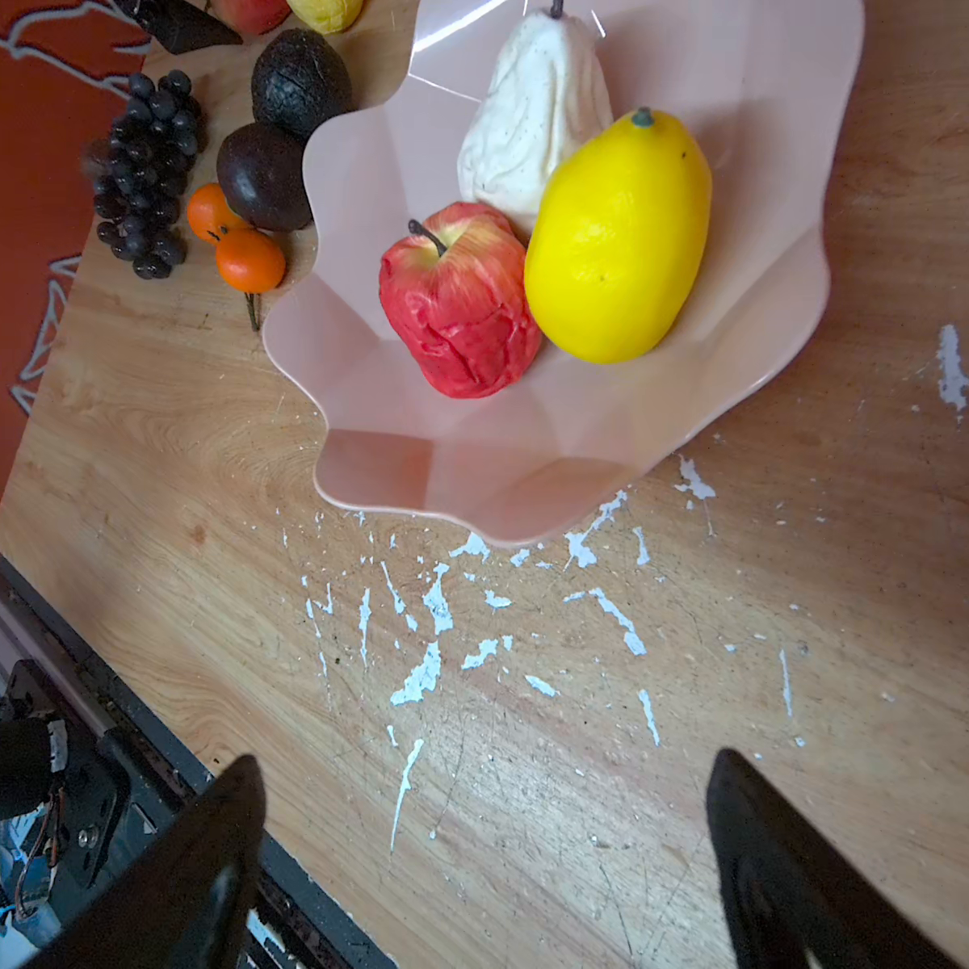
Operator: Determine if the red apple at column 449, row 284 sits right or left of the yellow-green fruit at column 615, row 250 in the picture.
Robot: left
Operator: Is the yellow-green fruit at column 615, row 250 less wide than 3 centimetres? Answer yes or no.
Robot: no
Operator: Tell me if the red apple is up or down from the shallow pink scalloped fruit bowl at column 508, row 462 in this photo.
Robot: up
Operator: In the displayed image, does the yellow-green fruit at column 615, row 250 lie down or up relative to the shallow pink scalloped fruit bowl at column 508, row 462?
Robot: up
